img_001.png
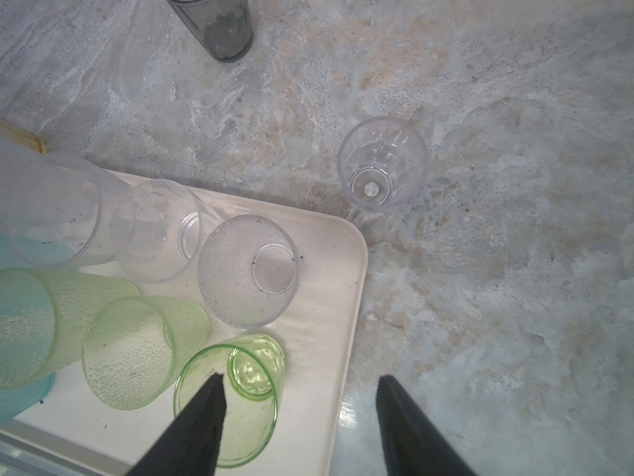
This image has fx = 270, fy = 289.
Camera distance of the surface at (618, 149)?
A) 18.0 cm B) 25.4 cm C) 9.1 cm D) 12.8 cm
B
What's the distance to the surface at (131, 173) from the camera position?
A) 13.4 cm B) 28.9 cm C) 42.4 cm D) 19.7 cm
B
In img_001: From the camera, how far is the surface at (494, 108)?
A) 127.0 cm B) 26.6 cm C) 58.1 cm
B
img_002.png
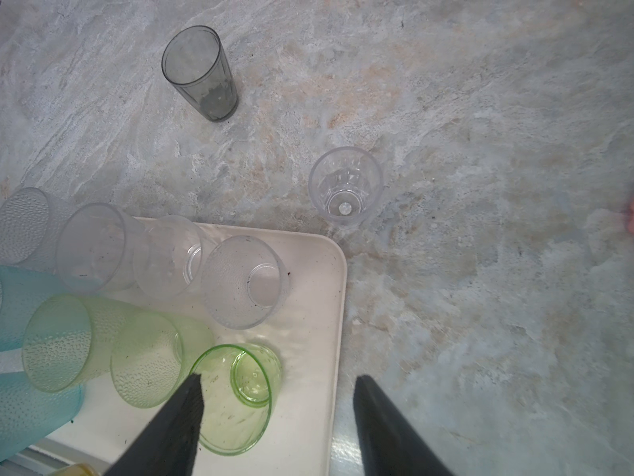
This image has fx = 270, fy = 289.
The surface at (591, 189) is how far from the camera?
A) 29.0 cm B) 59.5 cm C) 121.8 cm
A
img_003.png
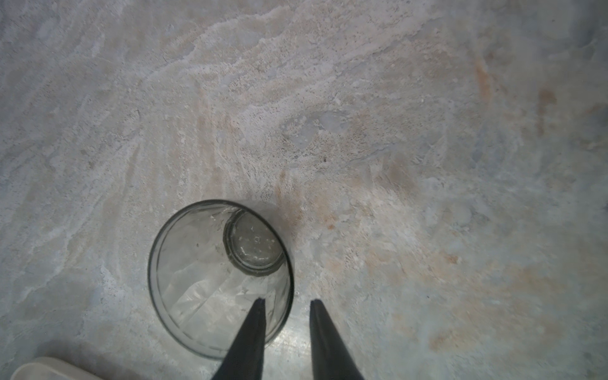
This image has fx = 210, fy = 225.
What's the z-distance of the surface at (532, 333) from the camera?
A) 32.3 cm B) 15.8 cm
B
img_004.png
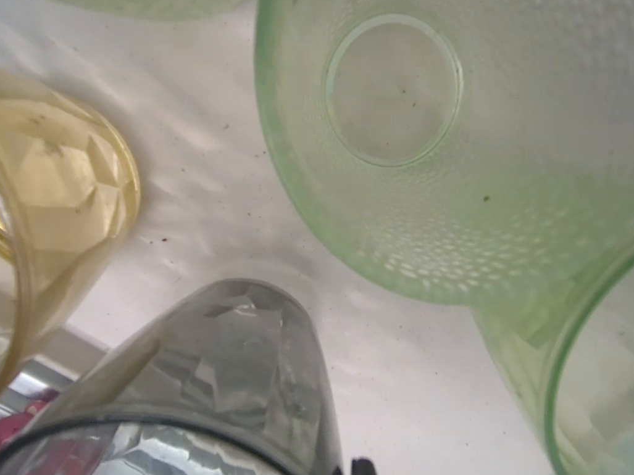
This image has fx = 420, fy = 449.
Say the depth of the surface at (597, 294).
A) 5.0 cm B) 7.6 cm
B
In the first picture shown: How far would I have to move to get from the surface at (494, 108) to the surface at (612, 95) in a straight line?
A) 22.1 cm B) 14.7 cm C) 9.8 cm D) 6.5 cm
C
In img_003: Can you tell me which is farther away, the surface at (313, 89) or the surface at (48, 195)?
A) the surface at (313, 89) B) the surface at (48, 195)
B
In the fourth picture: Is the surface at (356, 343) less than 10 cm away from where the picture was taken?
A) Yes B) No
B
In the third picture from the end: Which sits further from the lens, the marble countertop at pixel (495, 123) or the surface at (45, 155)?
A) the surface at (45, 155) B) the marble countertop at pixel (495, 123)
A
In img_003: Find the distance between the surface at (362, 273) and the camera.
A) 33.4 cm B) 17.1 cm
B
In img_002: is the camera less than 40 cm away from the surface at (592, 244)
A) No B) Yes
B
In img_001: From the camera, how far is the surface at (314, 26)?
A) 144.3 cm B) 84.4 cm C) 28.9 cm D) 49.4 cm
C
